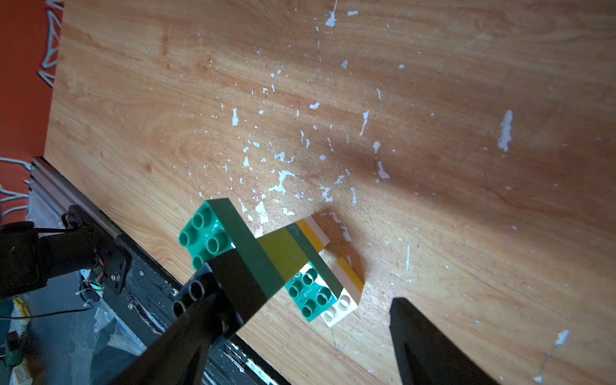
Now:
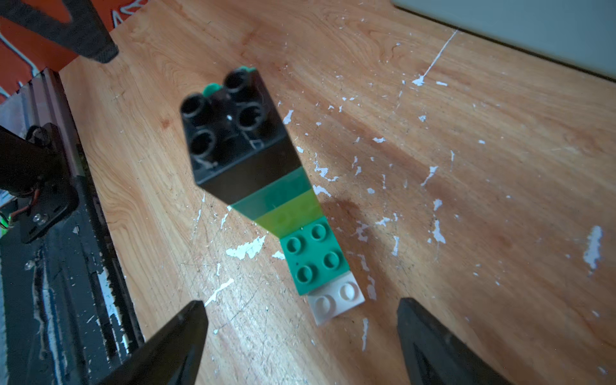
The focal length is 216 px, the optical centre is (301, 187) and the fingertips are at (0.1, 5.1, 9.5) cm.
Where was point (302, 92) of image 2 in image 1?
[235, 84]
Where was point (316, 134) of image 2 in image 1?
[263, 124]
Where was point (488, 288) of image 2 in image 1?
[427, 201]
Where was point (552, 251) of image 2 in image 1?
[472, 149]
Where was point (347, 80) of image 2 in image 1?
[267, 51]
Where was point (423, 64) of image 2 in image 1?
out of view
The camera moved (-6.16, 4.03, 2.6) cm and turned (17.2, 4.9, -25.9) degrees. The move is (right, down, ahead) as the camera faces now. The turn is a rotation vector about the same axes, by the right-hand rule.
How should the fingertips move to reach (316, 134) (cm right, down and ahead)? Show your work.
Match in image 1: (263, 124)
Lens distortion: small
Without the rotation = (263, 124) rotated by (-17.2, -4.9, 25.9) degrees = (263, 174)
Shift in x = 263 - 316 = -53 px
Pixels from centre = 263 - 301 = -38 px
Depth = (focal length * move right - pixels from centre * move ahead) / shift = (216 * (-6.16) - (-38) * 2.6) / (-53) = (-1330.56 - (-98.8)) / (-53) = -1231.76 / (-53) = 23.2 cm
Right of the camera ~ 1.6 cm
Down from the camera ~ -5.3 cm
Offset = (right, down, depth) - fingertips = (1.6, -5.3, 23.2) - (0.1, 5.1, 9.5) = (1.5, -10.4, 13.7) cm
Would the fingertips close on that exact spot? no
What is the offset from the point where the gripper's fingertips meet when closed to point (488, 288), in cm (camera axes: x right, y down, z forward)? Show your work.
Match in image 1: (427, 201)
Lens distortion: small
Without the rotation = (427, 201) rotated by (-17.2, -4.9, 25.9) degrees = (381, 320)
Shift in x = 381 - 488 = -107 px
Pixels from centre = 381 - 301 = 80 px
Depth = (focal length * move right - pixels from centre * move ahead) / shift = (216 * (-6.16) - 80 * 2.6) / (-107) = (-1330.56 - 208) / (-107) = -1538.56 / (-107) = 14.4 cm
Right of the camera ~ 12.5 cm
Down from the camera ~ 6.3 cm
Offset = (right, down, depth) - fingertips = (12.5, 6.3, 14.4) - (0.1, 5.1, 9.5) = (12.4, 1.2, 4.9) cm
Would the fingertips close on that exact spot? no
